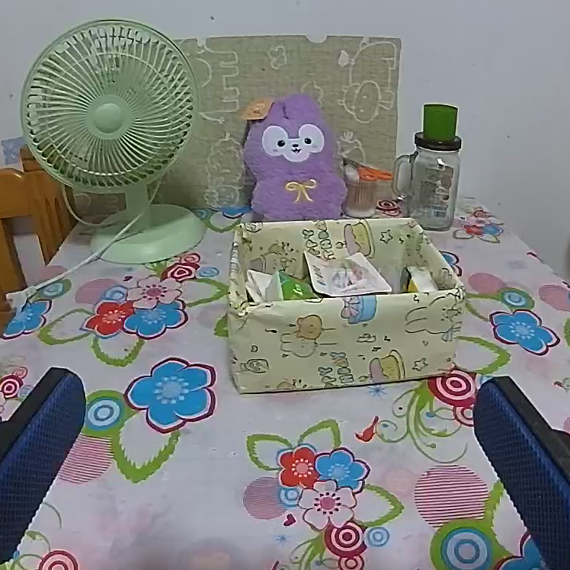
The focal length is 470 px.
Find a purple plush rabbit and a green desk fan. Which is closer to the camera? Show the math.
Purple plush rabbit: at (290, 151), depth ≈ 67.6 cm
Green desk fan: at (108, 96), depth ≈ 49.0 cm
Depths: 49.0 < 67.6
Closer to the camera: green desk fan
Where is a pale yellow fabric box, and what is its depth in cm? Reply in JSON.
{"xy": [315, 344], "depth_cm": 37.6}
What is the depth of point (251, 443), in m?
0.355
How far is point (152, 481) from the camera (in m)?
0.318
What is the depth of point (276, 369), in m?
0.388
